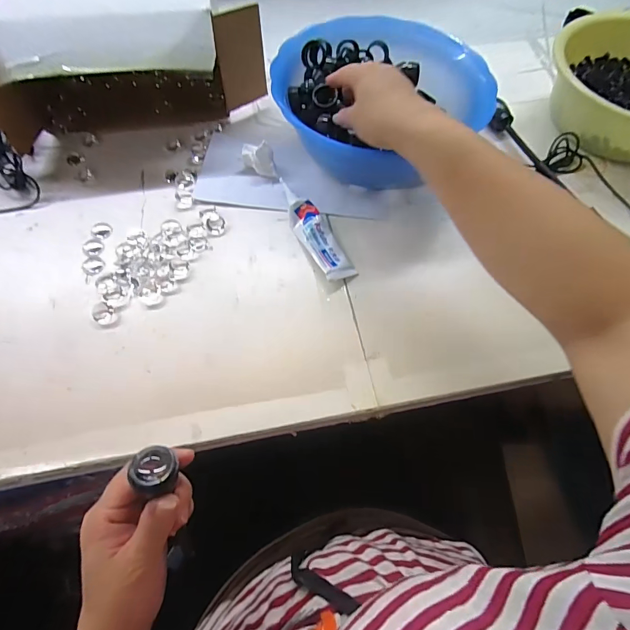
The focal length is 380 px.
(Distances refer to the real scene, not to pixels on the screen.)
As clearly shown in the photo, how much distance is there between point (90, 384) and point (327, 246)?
27.1cm

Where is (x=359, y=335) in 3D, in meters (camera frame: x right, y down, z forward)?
(0.044, 0.021, 0.381)

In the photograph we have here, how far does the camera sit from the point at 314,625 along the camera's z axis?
28.5 cm

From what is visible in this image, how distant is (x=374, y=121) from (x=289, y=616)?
0.41m

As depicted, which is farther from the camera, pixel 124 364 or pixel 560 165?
pixel 560 165

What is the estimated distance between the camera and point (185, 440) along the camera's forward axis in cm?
33.1

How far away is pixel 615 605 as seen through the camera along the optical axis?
177 millimetres

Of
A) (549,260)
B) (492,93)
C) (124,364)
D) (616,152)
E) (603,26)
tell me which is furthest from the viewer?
(603,26)

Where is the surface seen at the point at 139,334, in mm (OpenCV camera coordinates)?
(-174, 20, 380)

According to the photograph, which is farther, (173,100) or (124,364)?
(173,100)

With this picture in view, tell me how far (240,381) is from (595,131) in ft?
1.70

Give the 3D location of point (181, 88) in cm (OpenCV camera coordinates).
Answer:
(-19.3, -32.9, 55.3)

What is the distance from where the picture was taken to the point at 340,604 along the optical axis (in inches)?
11.56

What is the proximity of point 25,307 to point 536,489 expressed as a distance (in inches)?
28.12

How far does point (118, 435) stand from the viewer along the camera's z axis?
0.33 m

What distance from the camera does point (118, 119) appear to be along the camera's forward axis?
0.53 m

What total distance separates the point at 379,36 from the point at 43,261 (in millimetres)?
478

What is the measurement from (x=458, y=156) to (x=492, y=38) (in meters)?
0.48

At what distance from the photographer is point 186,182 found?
469 mm

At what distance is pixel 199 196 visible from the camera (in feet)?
1.51

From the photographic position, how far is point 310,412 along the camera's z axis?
1.135ft

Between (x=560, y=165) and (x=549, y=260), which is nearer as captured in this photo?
(x=549, y=260)

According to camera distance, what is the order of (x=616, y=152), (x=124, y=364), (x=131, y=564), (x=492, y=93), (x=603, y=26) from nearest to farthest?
1. (x=131, y=564)
2. (x=124, y=364)
3. (x=492, y=93)
4. (x=616, y=152)
5. (x=603, y=26)
